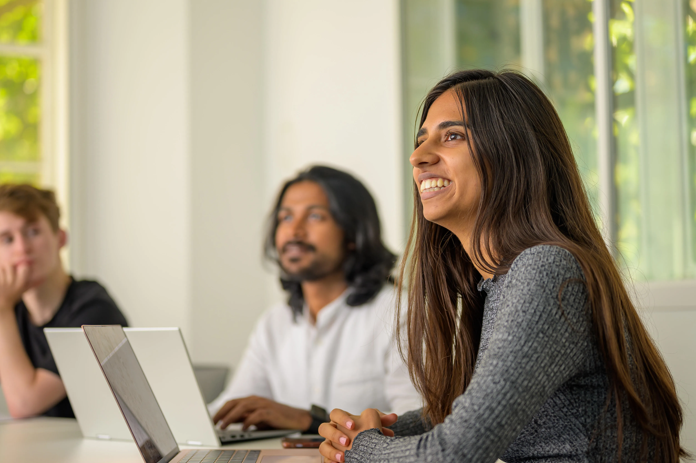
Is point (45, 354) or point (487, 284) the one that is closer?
point (487, 284)

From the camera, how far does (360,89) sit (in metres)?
3.25

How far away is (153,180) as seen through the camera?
141 inches

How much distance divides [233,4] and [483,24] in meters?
1.67

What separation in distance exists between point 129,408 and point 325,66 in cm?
267

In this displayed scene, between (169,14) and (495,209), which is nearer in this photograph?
(495,209)

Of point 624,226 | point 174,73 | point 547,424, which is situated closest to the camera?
point 547,424

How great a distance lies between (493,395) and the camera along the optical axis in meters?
0.88

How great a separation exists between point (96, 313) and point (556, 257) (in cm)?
142

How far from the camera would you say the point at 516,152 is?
1.16 m

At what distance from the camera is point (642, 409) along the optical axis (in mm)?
1024

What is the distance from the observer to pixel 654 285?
1.74 meters

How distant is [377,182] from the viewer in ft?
10.2

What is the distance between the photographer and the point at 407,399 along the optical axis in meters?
1.86

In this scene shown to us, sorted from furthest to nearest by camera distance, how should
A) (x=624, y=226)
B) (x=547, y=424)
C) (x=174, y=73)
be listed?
(x=174, y=73) > (x=624, y=226) > (x=547, y=424)

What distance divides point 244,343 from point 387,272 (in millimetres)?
1637

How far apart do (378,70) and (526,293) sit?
92.2 inches

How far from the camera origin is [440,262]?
4.43ft

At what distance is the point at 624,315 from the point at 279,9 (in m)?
3.16

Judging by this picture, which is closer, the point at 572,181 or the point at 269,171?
the point at 572,181

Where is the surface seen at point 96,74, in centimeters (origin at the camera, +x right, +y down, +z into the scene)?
(-134, -84, 368)

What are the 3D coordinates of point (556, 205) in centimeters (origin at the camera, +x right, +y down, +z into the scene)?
(35, -4, 116)

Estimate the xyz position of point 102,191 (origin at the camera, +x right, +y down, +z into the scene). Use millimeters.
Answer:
(-1290, -211, 3618)
